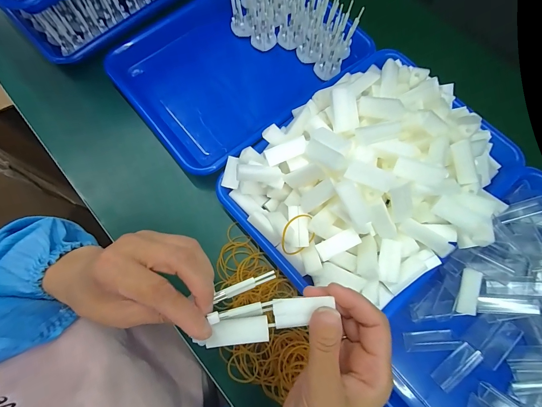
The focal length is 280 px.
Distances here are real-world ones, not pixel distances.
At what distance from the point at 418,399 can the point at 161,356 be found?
0.28m

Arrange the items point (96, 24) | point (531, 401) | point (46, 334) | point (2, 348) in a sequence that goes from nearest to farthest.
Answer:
point (2, 348) < point (46, 334) < point (531, 401) < point (96, 24)

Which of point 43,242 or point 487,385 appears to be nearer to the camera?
point 43,242

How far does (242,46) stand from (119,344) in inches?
16.88

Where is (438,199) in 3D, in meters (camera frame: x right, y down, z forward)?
(0.170, -0.004, 0.281)

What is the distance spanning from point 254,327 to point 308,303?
0.04 meters

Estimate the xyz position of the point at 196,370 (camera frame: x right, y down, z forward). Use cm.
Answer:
(-8.7, 19.3, 32.1)

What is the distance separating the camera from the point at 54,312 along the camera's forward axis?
23.1 cm

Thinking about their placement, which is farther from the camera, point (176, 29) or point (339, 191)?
point (176, 29)

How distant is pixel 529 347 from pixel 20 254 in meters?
0.50

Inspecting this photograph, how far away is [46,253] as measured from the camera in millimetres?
244

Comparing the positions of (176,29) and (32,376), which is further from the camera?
(176,29)

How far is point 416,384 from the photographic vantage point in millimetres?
298

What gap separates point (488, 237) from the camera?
276mm

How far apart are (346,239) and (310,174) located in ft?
0.26

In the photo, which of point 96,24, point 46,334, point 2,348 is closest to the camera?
point 2,348

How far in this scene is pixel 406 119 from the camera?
0.28 m

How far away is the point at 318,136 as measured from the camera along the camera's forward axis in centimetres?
28.5

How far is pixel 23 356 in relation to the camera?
0.20 metres

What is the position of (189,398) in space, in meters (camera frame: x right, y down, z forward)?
(-0.084, 0.201, 0.285)

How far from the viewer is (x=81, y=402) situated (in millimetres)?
198

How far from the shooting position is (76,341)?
22.6 cm

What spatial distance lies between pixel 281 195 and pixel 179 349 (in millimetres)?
222
